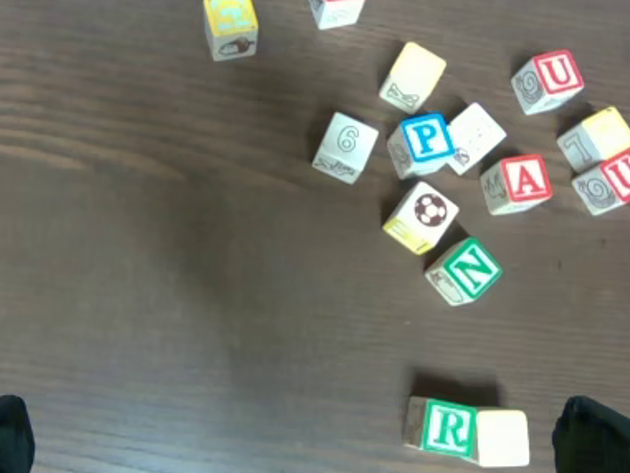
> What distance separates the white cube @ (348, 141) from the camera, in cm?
33.2 cm
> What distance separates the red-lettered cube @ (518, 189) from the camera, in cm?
33.8 cm
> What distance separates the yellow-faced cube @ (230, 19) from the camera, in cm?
34.0 cm
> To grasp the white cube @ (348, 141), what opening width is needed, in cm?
3.0 cm
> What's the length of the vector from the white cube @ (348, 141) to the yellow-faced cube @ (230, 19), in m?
0.109 m
